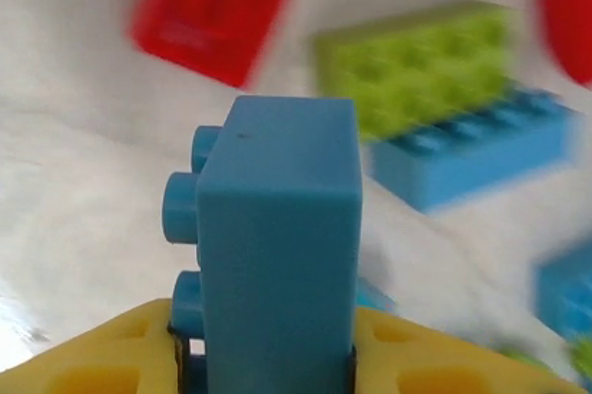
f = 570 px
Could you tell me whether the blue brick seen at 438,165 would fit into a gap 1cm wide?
No.
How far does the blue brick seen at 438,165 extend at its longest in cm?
6.8
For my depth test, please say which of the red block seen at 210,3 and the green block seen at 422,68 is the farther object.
green block
